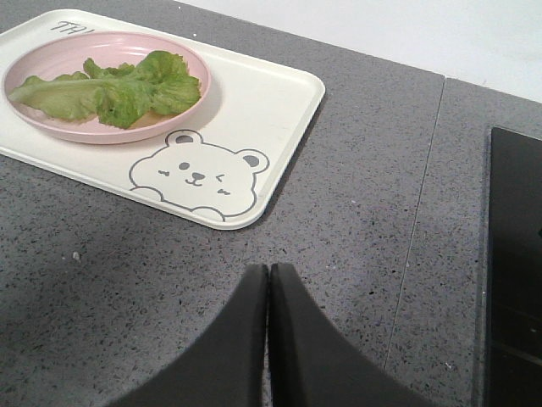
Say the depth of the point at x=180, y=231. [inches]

13.1in

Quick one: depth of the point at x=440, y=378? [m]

0.272m

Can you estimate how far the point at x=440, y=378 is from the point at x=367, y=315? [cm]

5.8cm

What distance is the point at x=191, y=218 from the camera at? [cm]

33.3cm

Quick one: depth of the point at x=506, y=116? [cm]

51.9cm

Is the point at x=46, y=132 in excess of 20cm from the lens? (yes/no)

yes

